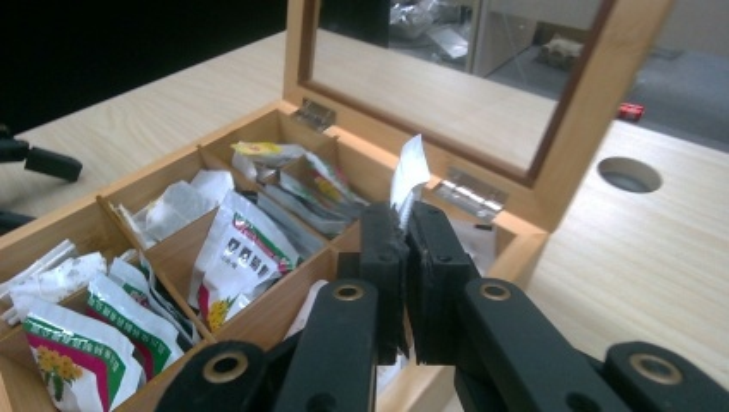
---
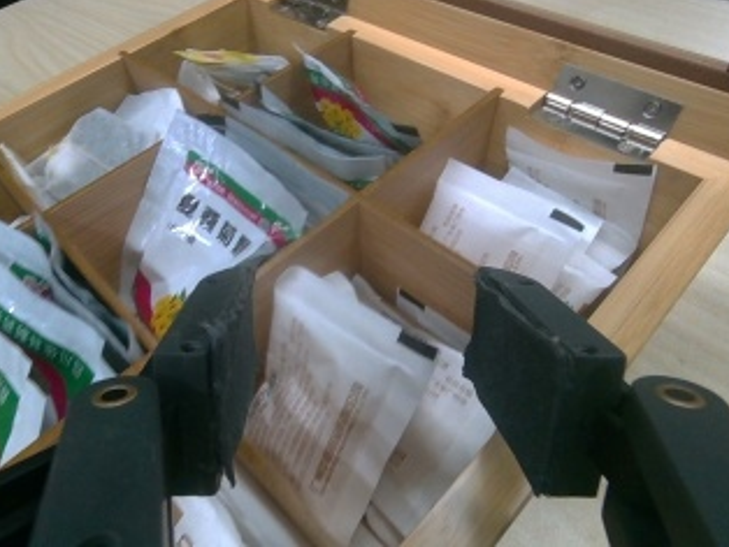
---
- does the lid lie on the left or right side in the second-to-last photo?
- Right.
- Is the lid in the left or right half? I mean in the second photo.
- Right.
